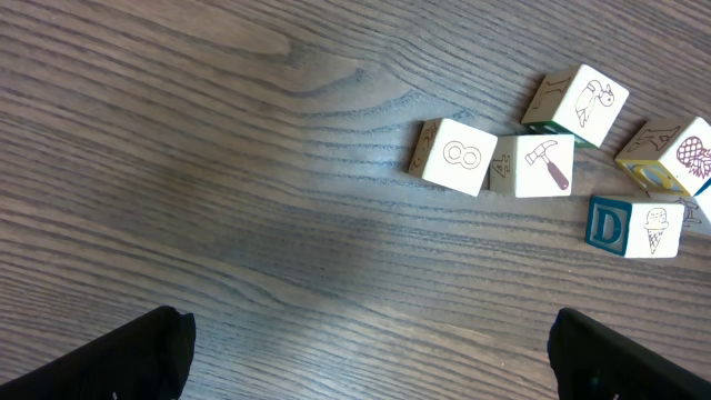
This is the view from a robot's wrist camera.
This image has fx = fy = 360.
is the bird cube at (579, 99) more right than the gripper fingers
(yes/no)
yes
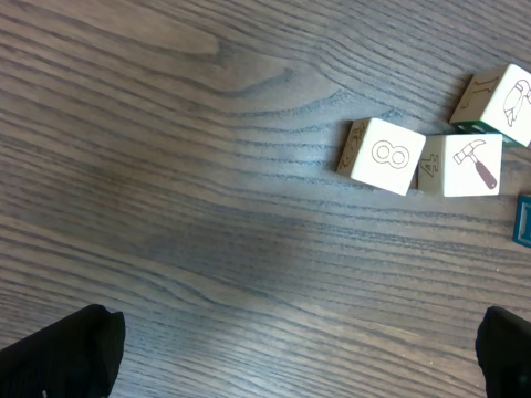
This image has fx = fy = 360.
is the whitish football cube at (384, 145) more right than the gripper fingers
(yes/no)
yes
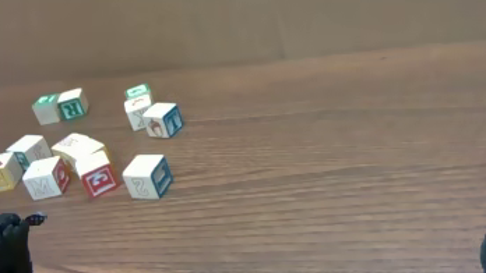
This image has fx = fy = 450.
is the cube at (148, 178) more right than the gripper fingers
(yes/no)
no
